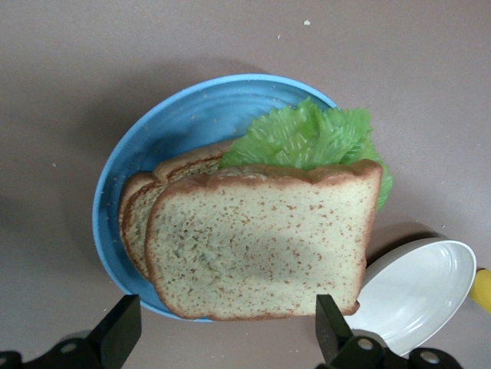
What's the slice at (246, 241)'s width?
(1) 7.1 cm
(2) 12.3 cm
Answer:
(2)
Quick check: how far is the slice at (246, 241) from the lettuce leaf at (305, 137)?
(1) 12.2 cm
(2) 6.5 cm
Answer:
(2)
